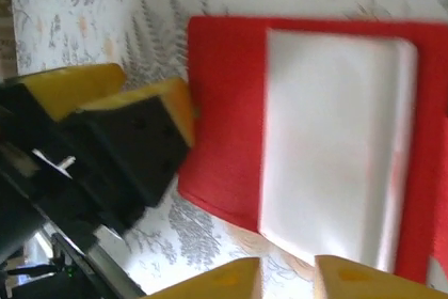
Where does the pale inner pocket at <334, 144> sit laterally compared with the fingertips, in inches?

0.7 right

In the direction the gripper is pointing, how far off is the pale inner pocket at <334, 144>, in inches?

2.9

